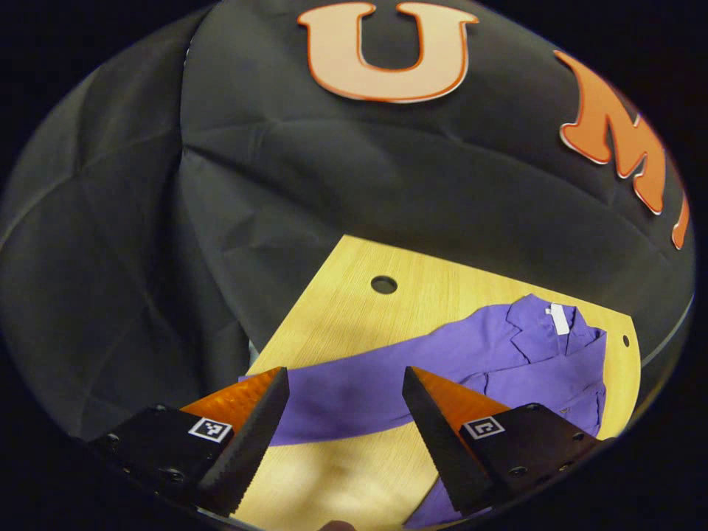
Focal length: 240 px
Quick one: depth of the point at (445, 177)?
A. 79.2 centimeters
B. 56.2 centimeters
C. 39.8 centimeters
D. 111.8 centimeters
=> C.
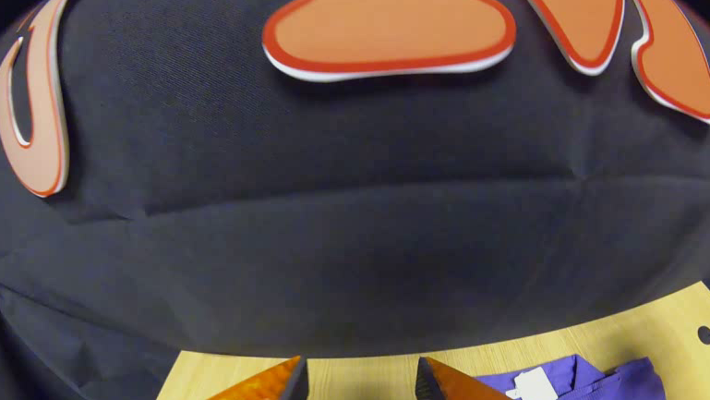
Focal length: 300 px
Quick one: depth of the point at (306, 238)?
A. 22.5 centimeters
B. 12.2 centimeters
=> A.
